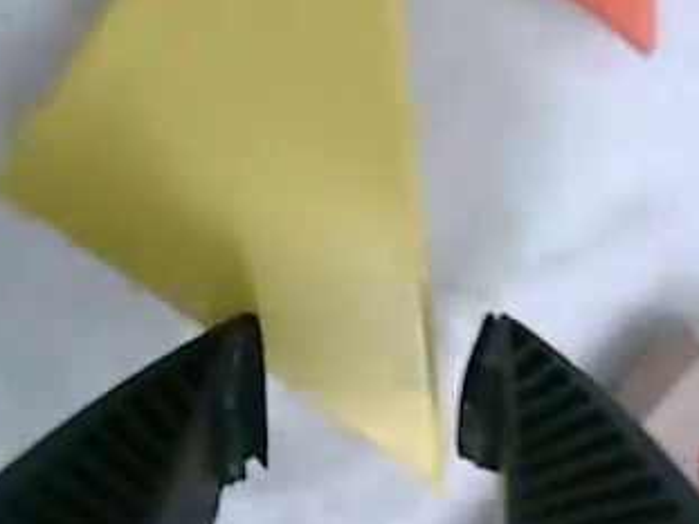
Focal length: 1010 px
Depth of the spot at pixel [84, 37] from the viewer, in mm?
approximately 107 mm

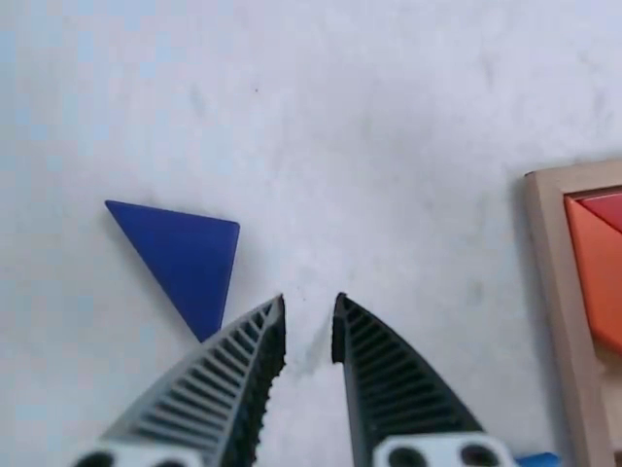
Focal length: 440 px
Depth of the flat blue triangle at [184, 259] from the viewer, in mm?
approximately 147 mm

